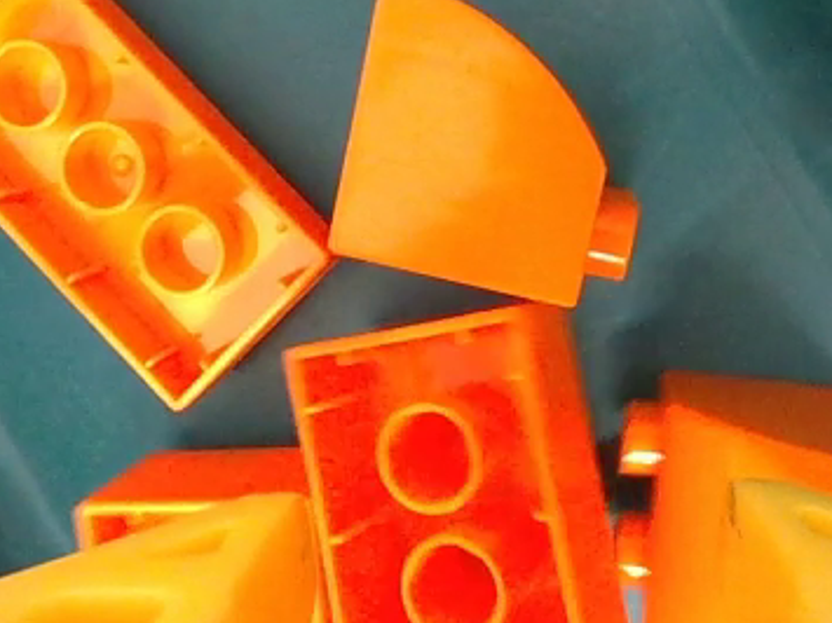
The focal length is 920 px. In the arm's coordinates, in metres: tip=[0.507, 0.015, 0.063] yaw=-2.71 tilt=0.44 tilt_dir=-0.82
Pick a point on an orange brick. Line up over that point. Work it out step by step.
Orange brick: pixel (453, 525)
Where the gripper would land: (525, 501)
Error right in the image ~ -0.008 m
Error up in the image ~ -0.002 m
Image right, in the arm's axes = (cos(yaw), sin(yaw)) = (cos(-2.71), sin(-2.71)) = (-0.908, -0.418)
Image up, in the arm's axes = (-sin(yaw), cos(yaw)) = (0.418, -0.908)
Move = error right * image right + error up * image up = -0.008 * (-0.908, -0.418) + (-0.002) * (0.418, -0.908) = (0.006, 0.005) m
Goal = tip + move = (0.507, 0.015) + (0.006, 0.005) = (0.513, 0.020) m
Length of the move = sqrt(0.006**2 + 0.005**2) = 0.008 m
Lined up before the move (within 0.02 m)? 0.008 < 0.02, so yes
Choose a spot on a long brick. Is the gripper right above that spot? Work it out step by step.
Long brick: pixel (104, 160)
Where the gripper would land: (525, 501)
Error right in the image ~ -0.063 m
Error up in the image ~ 0.039 m
Image right, in the arm's axes = (cos(yaw), sin(yaw)) = (cos(-2.71), sin(-2.71)) = (-0.908, -0.418)
Image up, in the arm's axes = (-sin(yaw), cos(yaw)) = (0.418, -0.908)
Move = error right * image right + error up * image up = -0.063 * (-0.908, -0.418) + 0.039 * (0.418, -0.908) = (0.074, -0.009) m
Goal = tip + move = (0.507, 0.015) + (0.074, -0.009) = (0.581, 0.006) m
Length of the move = sqrt(0.074**2 + (-0.009)**2) = 0.075 m
Lined up (within 0.02 m)? 0.075 >= 0.02, so no
